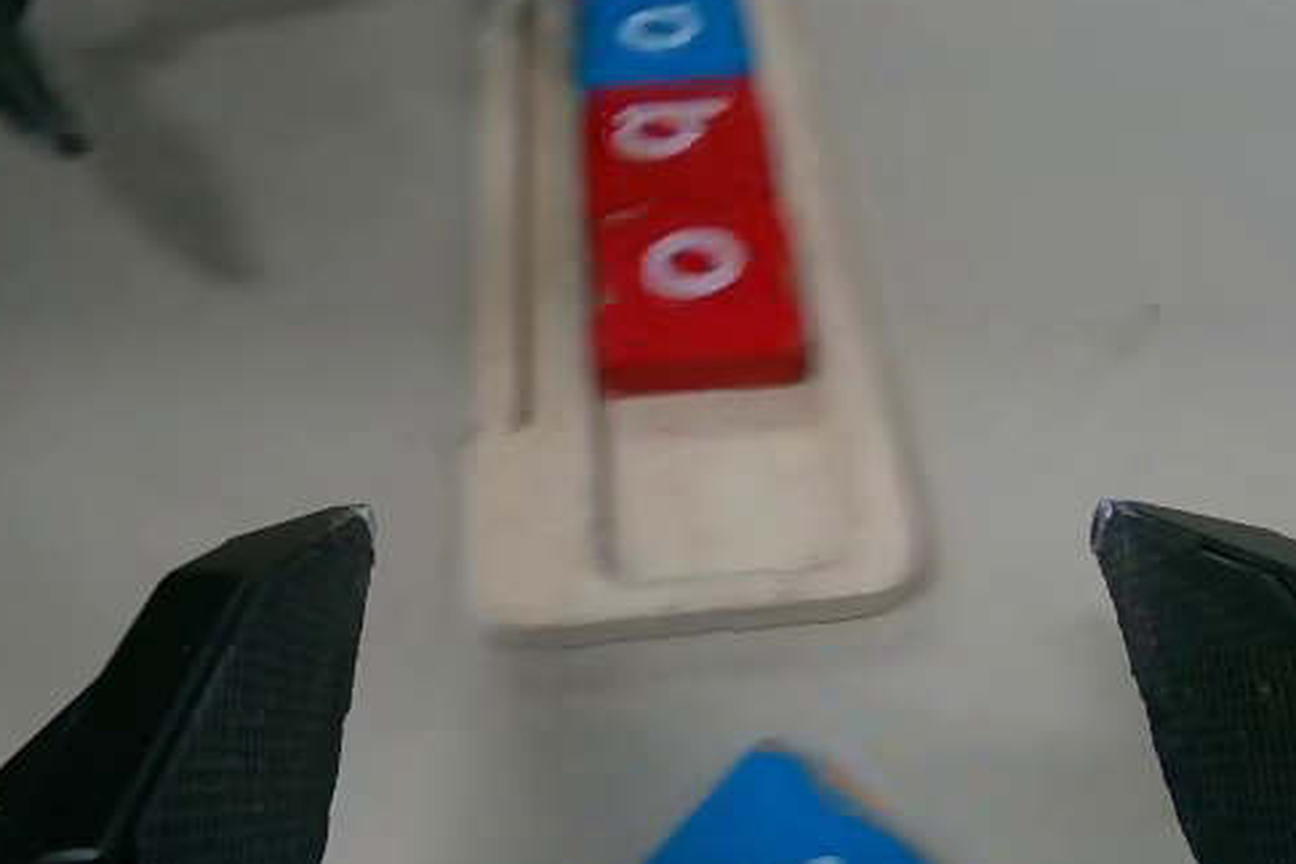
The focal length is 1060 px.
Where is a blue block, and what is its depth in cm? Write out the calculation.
Location: (657, 30)
Endpoints: (579, 37), (743, 24)
Apparent size = √((743 − 579)² + (37 − 24)²) = 165 px
Actual size ≈ 3.1 cm
Depth = focal length × actual size ÷ apparent size = 1060 × 3.1 ÷ 165 = 19.9 cm
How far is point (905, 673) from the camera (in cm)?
13.9
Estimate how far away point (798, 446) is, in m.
0.155
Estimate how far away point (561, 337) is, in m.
0.165
